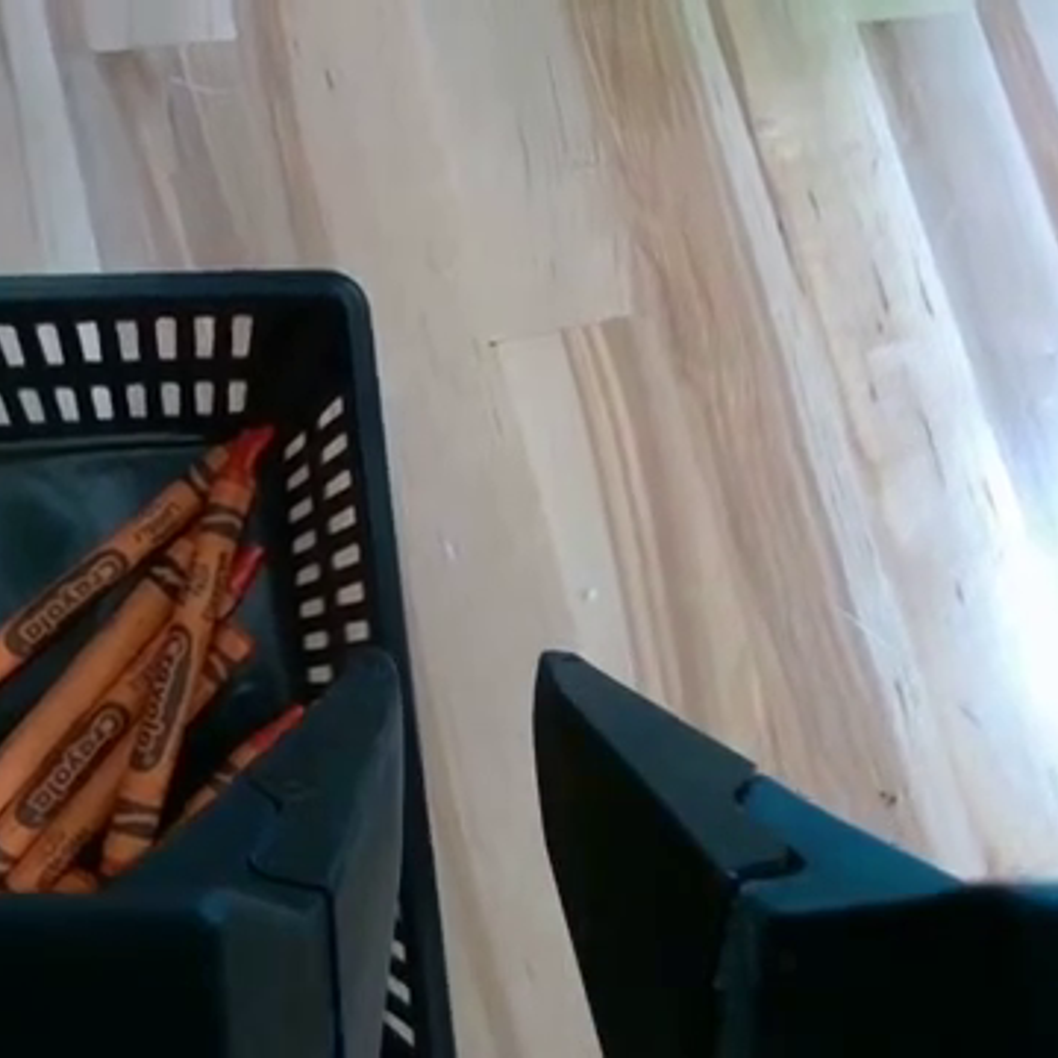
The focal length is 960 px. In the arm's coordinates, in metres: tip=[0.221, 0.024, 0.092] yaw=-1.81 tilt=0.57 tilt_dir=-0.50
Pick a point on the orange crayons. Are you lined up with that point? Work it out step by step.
Orange crayons: pixel (66, 721)
Spot straight below the gripper: (358, 701)
Error right in the picture ≈ -0.061 m
Error up in the picture ≈ -0.005 m
Picture right, in the arm's axes = (cos(yaw), sin(yaw)) = (cos(-1.81), sin(-1.81)) = (-0.237, -0.972)
Picture up, in the arm's axes = (-sin(yaw), cos(yaw)) = (0.972, -0.237)
Move = error right · picture right + error up · picture up = -0.061 · (-0.237, -0.972) + (-0.005) · (0.972, -0.237) = (0.010, 0.060) m
Goal = tip + move = (0.221, 0.024) + (0.010, 0.060) = (0.231, 0.084) m
Distance to move = √(0.010² + 0.060²) = 0.061 m
Lined up (within 0.02 m)? 0.061 ≥ 0.02, so no
